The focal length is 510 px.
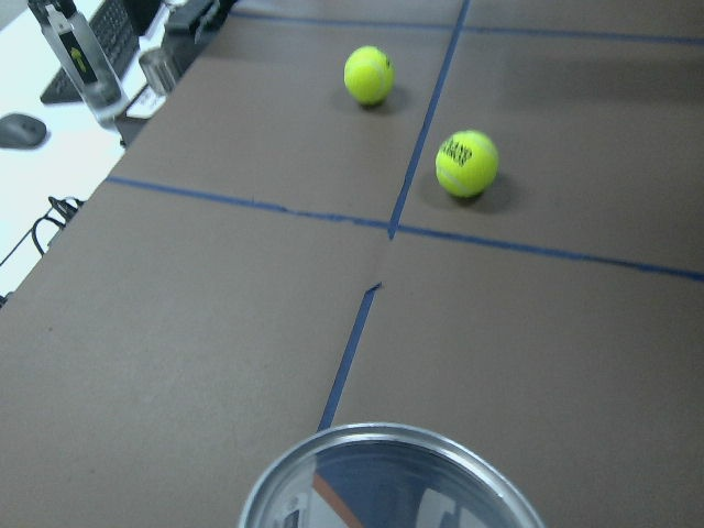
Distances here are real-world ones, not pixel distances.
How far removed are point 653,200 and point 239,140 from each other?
0.515 meters

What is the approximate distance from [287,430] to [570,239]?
13.49 inches

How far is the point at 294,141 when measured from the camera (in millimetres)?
688

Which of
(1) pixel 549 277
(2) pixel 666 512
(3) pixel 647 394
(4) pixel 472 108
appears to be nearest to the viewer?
(2) pixel 666 512

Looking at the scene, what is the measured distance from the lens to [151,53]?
0.829 m

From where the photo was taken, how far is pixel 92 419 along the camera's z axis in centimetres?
47.7

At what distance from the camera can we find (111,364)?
0.510 m

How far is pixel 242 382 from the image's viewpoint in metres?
0.482

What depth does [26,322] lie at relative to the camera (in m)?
0.555

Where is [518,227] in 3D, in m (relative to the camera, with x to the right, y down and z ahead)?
(0.179, -0.043, 0.552)

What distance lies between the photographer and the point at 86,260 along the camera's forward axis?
0.600 metres

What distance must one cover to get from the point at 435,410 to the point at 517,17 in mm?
655

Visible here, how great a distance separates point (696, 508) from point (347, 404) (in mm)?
277

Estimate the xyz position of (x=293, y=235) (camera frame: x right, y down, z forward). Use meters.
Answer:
(-0.068, -0.036, 0.585)

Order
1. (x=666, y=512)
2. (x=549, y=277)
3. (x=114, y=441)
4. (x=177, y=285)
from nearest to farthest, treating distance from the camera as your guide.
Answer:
(x=666, y=512) < (x=114, y=441) < (x=549, y=277) < (x=177, y=285)

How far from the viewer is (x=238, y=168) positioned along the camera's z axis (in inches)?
26.27

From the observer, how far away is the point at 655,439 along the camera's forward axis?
1.333ft

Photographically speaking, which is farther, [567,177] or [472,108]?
[472,108]

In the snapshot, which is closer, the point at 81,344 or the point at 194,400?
the point at 194,400

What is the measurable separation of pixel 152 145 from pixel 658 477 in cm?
69.6

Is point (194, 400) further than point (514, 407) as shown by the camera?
Yes

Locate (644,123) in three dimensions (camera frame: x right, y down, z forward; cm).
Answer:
(35.7, -17.5, 62.4)

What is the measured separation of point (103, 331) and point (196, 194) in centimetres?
20.5
